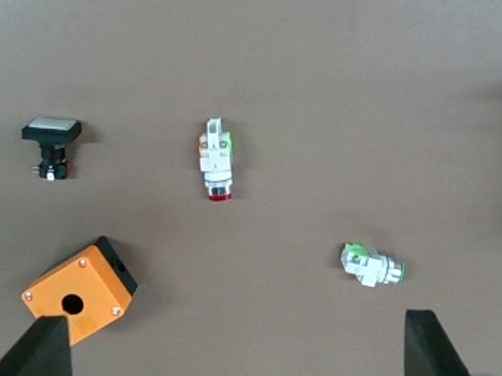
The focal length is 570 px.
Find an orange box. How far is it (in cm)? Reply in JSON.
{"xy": [88, 288], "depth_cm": 54.9}
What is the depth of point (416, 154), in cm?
60.5
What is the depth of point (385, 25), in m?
0.587
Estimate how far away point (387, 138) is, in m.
0.603
